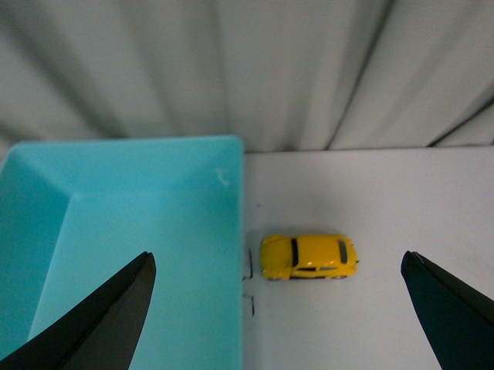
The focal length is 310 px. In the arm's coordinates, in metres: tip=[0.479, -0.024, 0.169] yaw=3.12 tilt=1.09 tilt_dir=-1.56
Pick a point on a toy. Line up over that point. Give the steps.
Toy: pixel (309, 257)
Going straight down, the gripper lands at: (265, 341)
Error right in the picture ≈ 0.045 m
Error up in the picture ≈ 0.073 m
Picture right, in the arm's axes = (cos(yaw), sin(yaw)) = (cos(3.12), sin(3.12)) = (-1.000, 0.022)
Picture up, in the arm's axes = (-sin(yaw), cos(yaw)) = (-0.022, -1.000)
Move = error right * picture right + error up * picture up = 0.045 * (-1.000, 0.022) + 0.073 * (-0.022, -1.000) = (-0.047, -0.072) m
Goal = tip + move = (0.479, -0.024) + (-0.047, -0.072) = (0.432, -0.096) m
Length of the move = sqrt((-0.047)^2 + (-0.072)^2) = 0.086 m
Lined up to begin with (within 0.02 m)? 0.086 >= 0.02, so no
